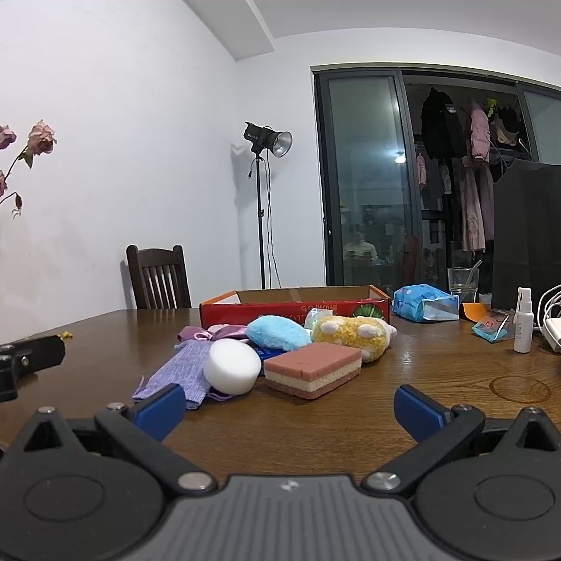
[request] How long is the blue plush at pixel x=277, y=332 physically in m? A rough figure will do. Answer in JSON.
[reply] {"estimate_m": 0.08}
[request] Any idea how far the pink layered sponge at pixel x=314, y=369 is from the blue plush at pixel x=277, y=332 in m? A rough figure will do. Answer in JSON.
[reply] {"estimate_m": 0.09}
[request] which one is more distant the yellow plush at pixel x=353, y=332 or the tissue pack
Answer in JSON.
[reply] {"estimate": "tissue pack"}
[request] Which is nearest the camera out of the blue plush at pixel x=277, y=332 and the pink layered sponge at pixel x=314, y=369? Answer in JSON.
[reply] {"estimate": "pink layered sponge"}
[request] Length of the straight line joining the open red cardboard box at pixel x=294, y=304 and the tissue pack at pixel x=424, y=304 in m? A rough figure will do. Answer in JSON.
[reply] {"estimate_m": 0.28}
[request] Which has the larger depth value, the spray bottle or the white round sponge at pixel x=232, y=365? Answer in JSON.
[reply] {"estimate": "spray bottle"}
